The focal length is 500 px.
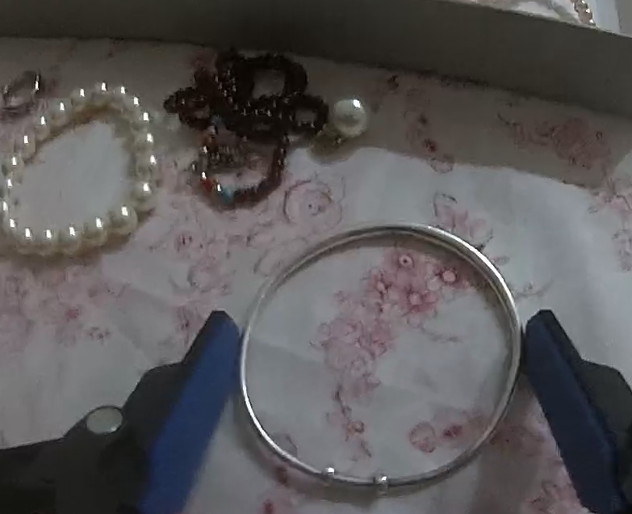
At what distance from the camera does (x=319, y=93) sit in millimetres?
156

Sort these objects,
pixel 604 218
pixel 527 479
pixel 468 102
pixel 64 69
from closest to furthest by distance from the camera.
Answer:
1. pixel 527 479
2. pixel 604 218
3. pixel 468 102
4. pixel 64 69

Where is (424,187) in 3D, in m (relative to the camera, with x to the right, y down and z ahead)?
(0.031, -0.020, 0.138)

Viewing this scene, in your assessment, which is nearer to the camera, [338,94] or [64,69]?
[338,94]

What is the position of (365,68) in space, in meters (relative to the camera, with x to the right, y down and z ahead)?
(0.016, -0.064, 0.159)

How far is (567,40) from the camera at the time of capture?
12.0 cm

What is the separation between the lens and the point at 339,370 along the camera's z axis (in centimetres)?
12.0

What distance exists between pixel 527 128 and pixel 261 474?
0.415 ft

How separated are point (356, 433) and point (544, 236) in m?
0.07

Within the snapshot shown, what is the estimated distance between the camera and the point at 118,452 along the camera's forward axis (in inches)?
2.97

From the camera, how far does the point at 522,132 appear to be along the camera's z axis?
14.2 cm

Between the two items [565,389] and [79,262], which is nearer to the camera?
[565,389]

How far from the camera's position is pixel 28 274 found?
0.14m

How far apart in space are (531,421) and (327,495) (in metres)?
0.05

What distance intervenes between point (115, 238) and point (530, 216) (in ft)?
0.40

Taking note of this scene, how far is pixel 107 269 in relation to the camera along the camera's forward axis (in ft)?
0.46

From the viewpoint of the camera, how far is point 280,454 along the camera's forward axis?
113 mm

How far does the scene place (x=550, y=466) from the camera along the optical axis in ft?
0.34

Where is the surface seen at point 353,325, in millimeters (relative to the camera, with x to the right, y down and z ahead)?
(9, 17, 125)

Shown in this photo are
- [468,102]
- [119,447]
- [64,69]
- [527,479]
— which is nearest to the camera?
[119,447]

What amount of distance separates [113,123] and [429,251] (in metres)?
0.12

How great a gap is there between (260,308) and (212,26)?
10.1 centimetres

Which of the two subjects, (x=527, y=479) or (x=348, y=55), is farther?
(x=348, y=55)
